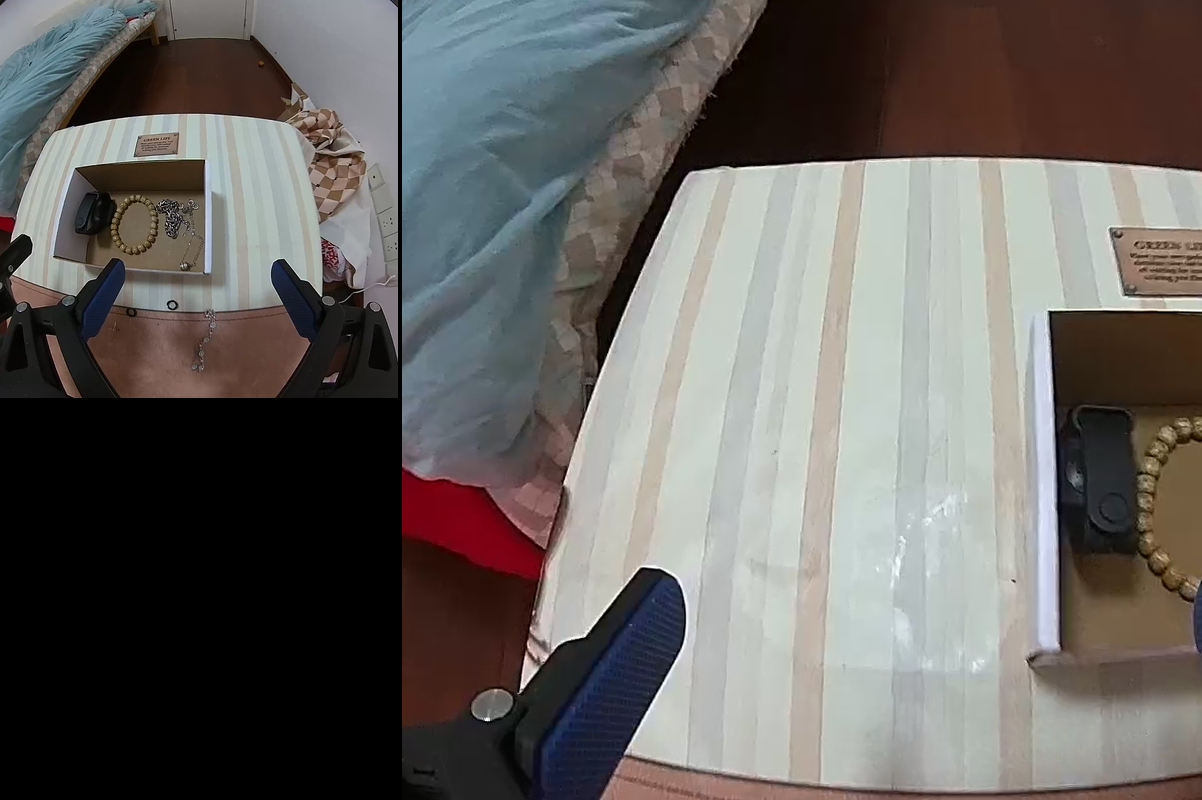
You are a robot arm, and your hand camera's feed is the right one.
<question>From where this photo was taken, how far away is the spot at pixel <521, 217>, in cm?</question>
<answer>32.9 centimetres</answer>
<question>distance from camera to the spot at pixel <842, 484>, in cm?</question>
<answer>27.2 centimetres</answer>
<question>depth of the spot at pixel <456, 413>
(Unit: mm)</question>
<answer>311 millimetres</answer>
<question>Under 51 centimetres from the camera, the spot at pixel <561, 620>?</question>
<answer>Yes</answer>
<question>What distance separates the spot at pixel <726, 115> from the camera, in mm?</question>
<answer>1213 millimetres</answer>
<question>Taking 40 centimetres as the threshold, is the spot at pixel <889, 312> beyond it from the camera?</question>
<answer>No</answer>
